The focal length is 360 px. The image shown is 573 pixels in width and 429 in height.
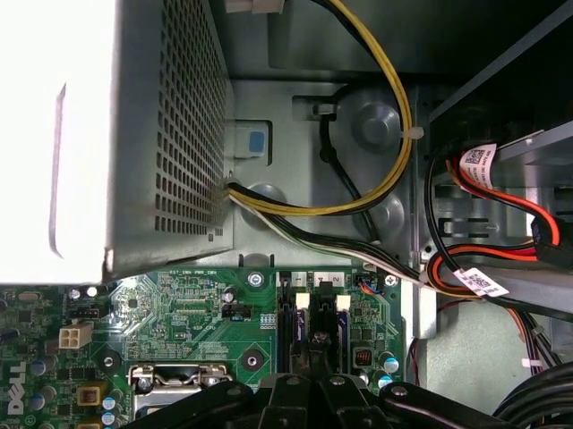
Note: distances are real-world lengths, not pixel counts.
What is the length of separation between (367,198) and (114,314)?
0.474 ft

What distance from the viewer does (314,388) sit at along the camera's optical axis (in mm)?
115

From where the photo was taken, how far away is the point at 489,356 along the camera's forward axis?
21.1 cm

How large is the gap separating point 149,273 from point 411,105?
175mm

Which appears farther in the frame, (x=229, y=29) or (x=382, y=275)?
(x=382, y=275)

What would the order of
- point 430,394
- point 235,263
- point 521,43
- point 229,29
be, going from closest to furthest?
point 430,394, point 521,43, point 229,29, point 235,263

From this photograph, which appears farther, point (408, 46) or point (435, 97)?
point (435, 97)

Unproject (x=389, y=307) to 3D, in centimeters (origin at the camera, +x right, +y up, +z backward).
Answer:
(5.6, -4.9, -19.3)

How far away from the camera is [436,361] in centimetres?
20.8

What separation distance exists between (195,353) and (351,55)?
17.3 cm

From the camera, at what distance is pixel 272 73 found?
0.659ft

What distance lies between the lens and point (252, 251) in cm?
20.1

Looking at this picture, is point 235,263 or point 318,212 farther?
point 235,263

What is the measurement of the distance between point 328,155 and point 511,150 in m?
0.096

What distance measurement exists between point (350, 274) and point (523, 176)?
99 millimetres

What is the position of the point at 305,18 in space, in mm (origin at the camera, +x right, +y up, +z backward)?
(8, 81, -143)

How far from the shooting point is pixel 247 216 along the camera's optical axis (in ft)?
0.665

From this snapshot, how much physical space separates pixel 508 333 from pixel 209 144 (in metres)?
0.207

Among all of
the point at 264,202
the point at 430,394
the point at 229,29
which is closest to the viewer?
the point at 430,394

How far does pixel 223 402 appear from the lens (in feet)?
0.313

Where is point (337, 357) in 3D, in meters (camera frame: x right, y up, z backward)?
(0.026, -0.070, -0.178)

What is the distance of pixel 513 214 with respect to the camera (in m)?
0.202

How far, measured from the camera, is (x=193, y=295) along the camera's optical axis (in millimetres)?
190
